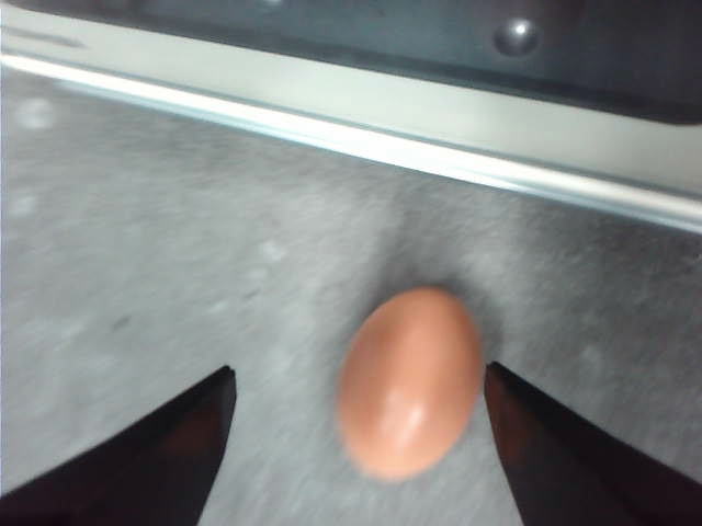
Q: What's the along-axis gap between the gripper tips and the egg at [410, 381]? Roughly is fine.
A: Approximately 2 cm.
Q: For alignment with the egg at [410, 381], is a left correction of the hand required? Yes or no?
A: No
